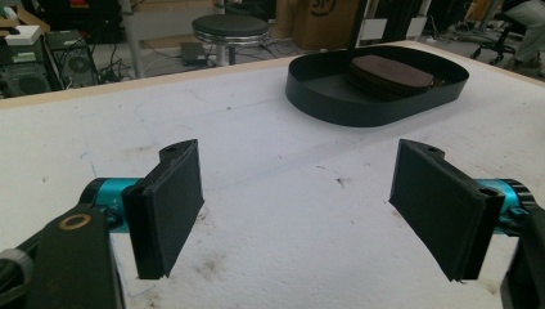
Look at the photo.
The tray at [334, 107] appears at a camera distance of 300 millimeters.
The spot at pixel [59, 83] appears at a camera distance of 1256 millimeters.
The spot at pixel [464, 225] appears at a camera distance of 73 millimeters.
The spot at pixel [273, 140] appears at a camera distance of 276 millimeters.
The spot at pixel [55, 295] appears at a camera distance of 45 millimeters.
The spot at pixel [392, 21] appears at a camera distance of 1371 millimeters.
